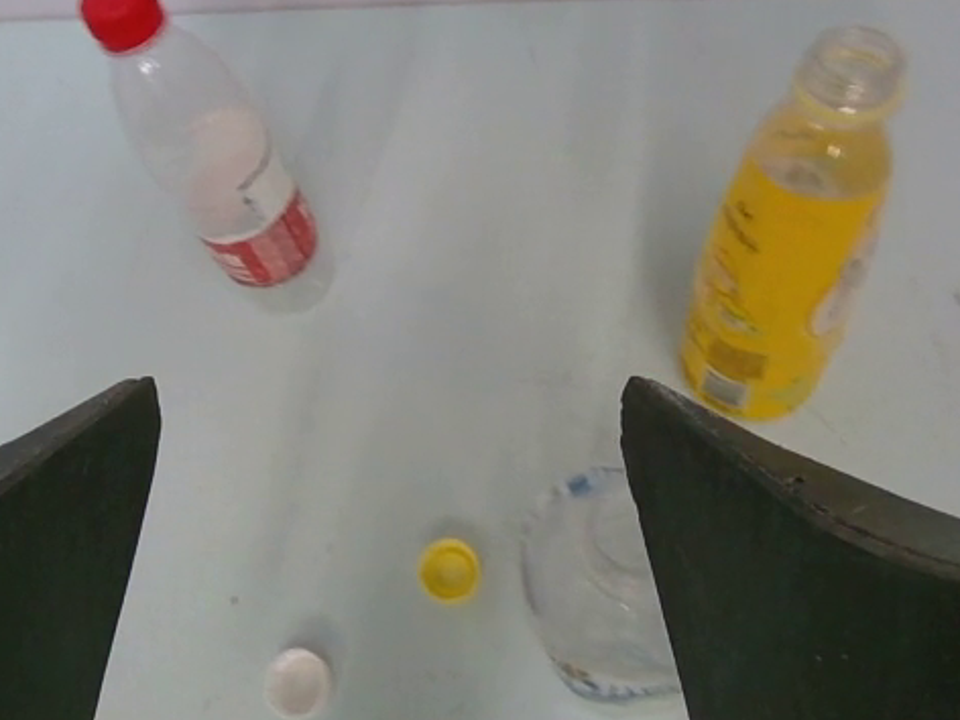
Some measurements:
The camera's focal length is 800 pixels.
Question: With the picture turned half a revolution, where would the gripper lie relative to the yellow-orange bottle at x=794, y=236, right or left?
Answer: right

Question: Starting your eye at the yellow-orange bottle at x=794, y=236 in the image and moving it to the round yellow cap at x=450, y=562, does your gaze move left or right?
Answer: left

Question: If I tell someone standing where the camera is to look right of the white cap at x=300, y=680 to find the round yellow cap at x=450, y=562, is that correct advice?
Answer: yes

